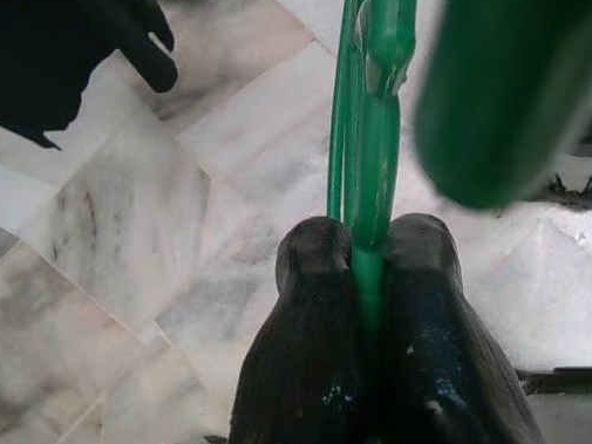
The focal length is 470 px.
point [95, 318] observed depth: 867 millimeters
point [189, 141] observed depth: 862 millimeters
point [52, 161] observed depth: 920 millimeters
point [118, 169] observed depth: 888 millimeters
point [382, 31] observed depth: 66 millimeters
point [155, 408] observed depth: 820 millimeters
